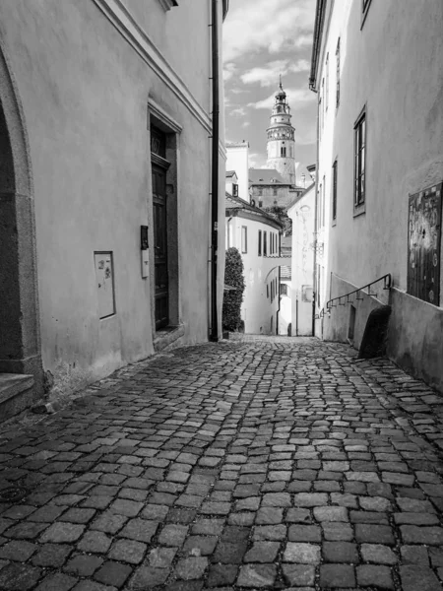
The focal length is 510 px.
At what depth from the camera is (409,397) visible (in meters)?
4.46

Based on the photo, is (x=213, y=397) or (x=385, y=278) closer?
(x=213, y=397)

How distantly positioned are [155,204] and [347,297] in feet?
15.4

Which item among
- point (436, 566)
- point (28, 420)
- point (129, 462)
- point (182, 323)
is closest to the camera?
point (436, 566)

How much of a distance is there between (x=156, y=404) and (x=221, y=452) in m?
1.22

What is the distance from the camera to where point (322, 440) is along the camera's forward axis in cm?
355

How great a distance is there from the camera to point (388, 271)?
6656 millimetres

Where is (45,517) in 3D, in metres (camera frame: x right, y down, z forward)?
(-0.87, 1.10, 2.54)

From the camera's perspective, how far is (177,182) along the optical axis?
8.30 meters

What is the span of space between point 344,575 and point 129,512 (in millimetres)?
1107

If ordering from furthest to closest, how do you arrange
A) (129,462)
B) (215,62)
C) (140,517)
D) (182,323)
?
(215,62) > (182,323) > (129,462) > (140,517)

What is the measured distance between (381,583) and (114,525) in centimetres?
124

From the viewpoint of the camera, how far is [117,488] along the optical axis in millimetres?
2871

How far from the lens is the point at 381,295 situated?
695 centimetres

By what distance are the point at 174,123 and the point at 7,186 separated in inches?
181

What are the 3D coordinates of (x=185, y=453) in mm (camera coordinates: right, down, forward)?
(-240, 1055, 3422)

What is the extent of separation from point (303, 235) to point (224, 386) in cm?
2367

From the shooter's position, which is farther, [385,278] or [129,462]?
[385,278]

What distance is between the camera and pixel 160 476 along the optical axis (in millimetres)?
3055

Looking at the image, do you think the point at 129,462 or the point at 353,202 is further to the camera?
the point at 353,202

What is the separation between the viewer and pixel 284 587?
2.03 m

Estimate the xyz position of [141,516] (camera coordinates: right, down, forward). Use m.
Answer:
(-0.41, 1.12, 2.59)

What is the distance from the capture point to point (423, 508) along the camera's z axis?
8.31 feet
